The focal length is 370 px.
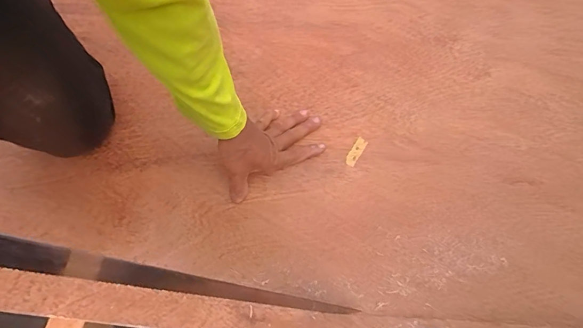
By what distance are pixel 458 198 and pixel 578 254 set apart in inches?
5.90

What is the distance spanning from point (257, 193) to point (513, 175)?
1.155ft

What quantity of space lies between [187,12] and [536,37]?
614 millimetres

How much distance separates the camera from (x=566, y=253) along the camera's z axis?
461 mm

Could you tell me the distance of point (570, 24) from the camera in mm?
665

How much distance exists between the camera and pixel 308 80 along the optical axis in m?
0.622

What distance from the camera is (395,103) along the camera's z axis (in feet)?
1.916

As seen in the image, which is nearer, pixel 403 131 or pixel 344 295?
pixel 344 295

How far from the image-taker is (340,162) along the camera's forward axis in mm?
538

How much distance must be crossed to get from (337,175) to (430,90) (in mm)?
215

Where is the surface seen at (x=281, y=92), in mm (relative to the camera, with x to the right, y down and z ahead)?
(-17, -117, 613)

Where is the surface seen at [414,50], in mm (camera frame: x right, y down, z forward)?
(209, -194, 638)

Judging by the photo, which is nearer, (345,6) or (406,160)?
(406,160)

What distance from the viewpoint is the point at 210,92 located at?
41.3 centimetres

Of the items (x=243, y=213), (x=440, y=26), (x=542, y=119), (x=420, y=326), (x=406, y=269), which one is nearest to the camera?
(x=420, y=326)

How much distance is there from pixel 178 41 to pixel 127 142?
0.977ft

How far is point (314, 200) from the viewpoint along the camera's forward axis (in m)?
0.514

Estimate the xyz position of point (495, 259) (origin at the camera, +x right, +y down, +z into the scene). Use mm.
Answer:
(250, 116, 458)

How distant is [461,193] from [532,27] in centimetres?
37.6

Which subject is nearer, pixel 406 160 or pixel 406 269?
pixel 406 269

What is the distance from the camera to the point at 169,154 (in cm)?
56.6

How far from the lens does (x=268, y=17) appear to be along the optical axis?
0.700 metres

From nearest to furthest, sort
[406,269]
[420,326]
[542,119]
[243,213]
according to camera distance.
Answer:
[420,326] → [406,269] → [243,213] → [542,119]
